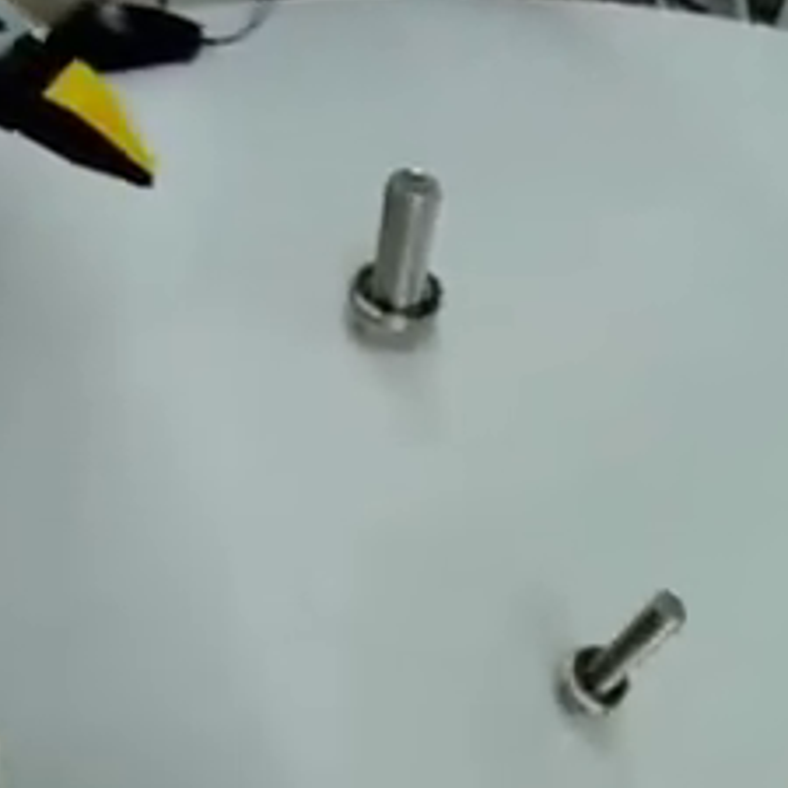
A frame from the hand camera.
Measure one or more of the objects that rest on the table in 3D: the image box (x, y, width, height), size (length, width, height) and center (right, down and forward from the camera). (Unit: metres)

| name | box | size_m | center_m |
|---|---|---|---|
| silver metal bolt | [557, 592, 129, 122] | [0.017, 0.013, 0.057] | [0.059, 0.070, 0.183] |

